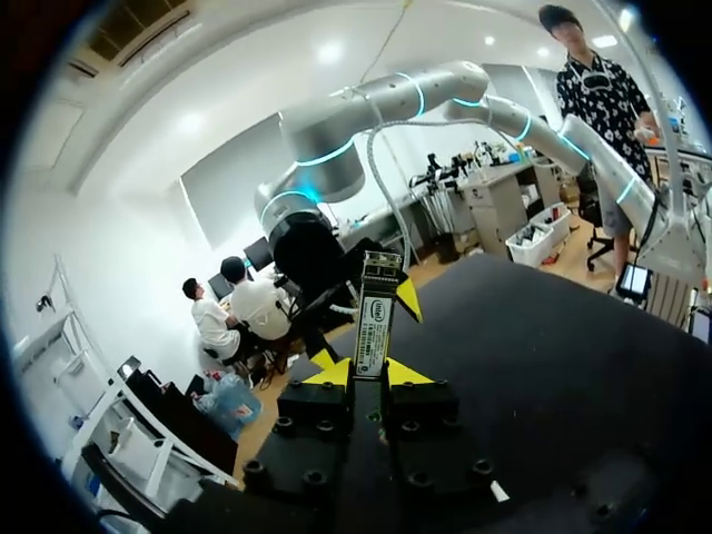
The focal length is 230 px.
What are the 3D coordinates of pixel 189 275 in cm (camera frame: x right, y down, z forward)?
(-226.2, 3.9, 236.6)

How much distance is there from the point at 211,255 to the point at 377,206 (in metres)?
2.312

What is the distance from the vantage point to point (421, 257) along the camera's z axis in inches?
116.35

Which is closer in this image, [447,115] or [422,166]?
[447,115]

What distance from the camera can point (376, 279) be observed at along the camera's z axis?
0.104 meters

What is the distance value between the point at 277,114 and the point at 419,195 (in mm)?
2114

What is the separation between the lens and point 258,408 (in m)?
1.579

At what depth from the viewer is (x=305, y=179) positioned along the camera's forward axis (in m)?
0.344

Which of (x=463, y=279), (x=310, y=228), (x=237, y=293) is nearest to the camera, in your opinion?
(x=310, y=228)

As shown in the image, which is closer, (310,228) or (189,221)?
(310,228)

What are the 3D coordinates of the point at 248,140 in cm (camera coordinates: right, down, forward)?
(-151.2, -168.2, 237.1)

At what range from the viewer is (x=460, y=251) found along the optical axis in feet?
8.178

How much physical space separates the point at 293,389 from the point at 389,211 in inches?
99.52

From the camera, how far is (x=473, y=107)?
1.339 feet

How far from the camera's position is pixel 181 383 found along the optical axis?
58.02 inches

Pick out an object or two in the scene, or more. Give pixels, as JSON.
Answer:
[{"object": "module", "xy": [373, 317]}]

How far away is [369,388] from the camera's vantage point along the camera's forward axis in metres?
0.428

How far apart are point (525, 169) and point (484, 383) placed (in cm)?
237.6
